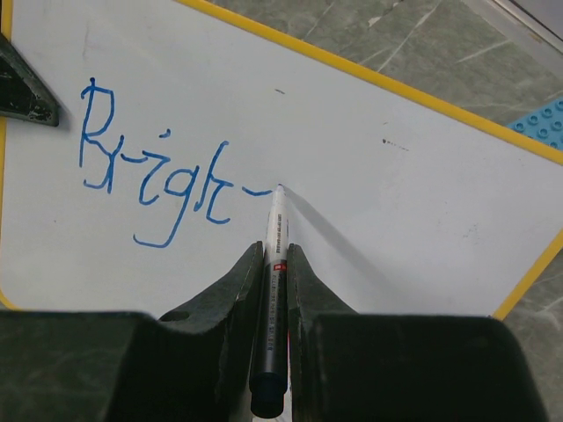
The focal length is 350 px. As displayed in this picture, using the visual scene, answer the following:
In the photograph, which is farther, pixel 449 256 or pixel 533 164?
pixel 449 256

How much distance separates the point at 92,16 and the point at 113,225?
0.128m

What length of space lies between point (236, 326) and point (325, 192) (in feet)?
0.447

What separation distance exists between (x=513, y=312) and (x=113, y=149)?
0.370 m

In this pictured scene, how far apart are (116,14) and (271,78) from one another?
0.096 m

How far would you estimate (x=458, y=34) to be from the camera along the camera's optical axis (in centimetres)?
39.0

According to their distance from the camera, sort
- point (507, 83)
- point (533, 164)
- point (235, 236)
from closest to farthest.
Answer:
1. point (533, 164)
2. point (235, 236)
3. point (507, 83)

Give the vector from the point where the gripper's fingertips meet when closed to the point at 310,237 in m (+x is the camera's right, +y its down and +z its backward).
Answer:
(0.019, -0.001, -0.062)

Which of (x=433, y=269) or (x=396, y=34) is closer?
(x=433, y=269)

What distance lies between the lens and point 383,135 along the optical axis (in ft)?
0.611

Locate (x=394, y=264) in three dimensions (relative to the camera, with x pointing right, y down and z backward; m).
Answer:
(0.063, 0.033, -0.206)

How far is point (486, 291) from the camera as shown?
20.1 centimetres

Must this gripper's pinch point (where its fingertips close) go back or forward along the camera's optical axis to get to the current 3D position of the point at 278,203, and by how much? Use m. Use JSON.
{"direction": "forward", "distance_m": 0.029}

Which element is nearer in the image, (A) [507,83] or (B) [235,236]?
(B) [235,236]

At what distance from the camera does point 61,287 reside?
0.848 feet

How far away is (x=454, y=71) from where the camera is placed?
15.02 inches

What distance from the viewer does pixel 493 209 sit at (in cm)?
18.7

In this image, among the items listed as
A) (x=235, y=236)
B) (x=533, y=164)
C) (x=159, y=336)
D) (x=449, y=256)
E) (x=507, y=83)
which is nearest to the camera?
(x=159, y=336)

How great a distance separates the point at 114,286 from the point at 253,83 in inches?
6.87

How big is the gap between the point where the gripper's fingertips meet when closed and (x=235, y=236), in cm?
7.6

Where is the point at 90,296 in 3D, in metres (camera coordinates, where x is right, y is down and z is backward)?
(-0.148, 0.065, -0.256)

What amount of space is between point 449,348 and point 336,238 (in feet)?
0.577

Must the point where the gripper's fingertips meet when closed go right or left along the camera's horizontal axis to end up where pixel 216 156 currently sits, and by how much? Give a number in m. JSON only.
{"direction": "left", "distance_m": 0.038}

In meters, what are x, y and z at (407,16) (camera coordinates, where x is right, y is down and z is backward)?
(0.140, -0.226, -0.401)

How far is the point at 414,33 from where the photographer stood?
0.395 metres

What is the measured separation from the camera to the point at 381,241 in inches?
8.01

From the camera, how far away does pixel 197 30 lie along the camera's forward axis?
187 mm
